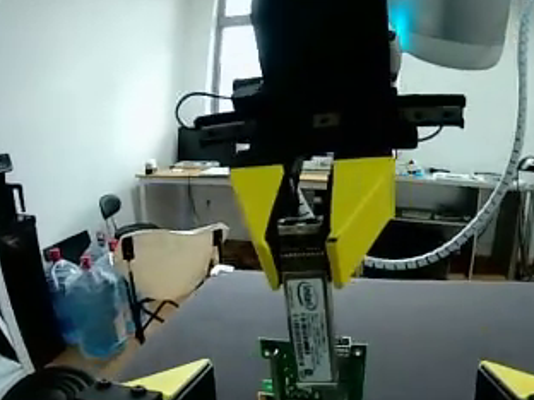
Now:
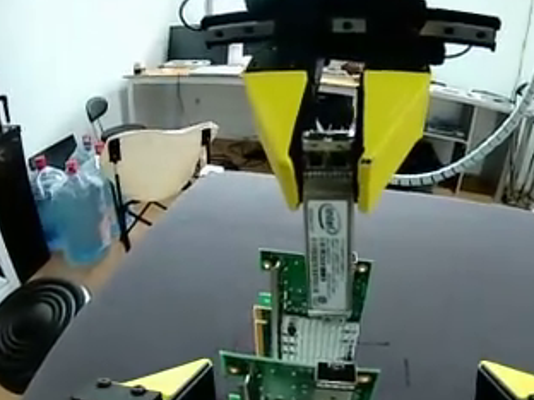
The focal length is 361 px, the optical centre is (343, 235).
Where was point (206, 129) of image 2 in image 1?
[217, 229]
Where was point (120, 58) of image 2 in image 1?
[132, 158]
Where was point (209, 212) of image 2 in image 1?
[220, 309]
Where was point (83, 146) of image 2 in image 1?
[97, 242]
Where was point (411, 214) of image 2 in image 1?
[425, 302]
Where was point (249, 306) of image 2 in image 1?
[255, 395]
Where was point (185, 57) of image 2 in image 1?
[194, 158]
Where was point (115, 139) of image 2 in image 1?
[128, 237]
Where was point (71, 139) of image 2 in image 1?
[85, 234]
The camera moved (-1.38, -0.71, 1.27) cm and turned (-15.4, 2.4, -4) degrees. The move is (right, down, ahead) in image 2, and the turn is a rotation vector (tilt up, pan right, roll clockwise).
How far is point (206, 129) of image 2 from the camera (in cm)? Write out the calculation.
Same point in image 1: (217, 229)
Lens distortion: too large to triangulate
Depth by eye ≈ 130.3 cm
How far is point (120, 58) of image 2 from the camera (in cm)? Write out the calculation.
Same point in image 1: (132, 158)
Lens distortion: too large to triangulate
Depth by eye ≈ 207.4 cm
